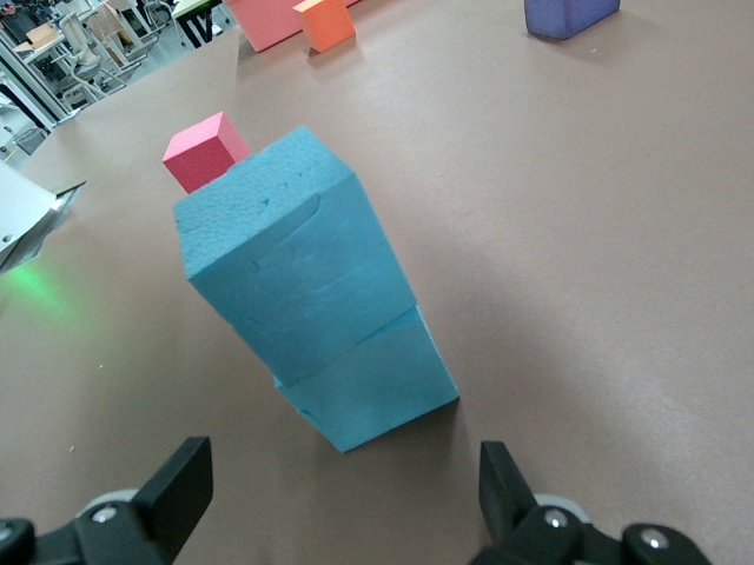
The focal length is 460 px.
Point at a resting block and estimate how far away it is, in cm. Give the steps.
Position in the image: (554, 18)
Endpoints: (526, 19), (601, 19)
Size in pixels = 601 - 526 = 75 px
Real size ≈ 6.8 cm
Depth = focal length · real size / size in pixels = 460 · 6.8 / 75 = 41.7 cm
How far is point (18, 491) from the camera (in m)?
0.28
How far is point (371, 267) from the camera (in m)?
0.15
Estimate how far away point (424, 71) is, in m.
0.49
